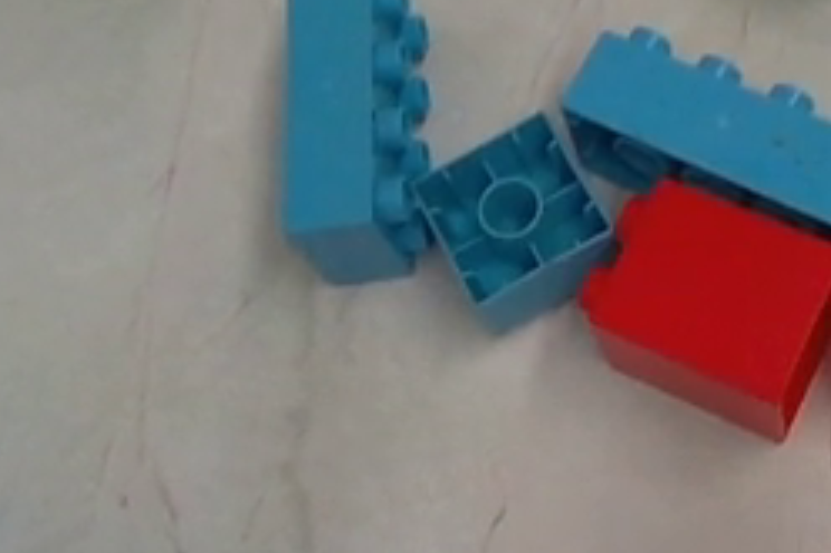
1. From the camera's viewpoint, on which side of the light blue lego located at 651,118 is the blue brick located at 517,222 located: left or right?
left
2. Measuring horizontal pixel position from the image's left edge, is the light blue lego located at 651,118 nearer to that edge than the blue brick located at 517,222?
no
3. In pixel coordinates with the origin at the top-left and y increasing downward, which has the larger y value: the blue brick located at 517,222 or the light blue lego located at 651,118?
the blue brick
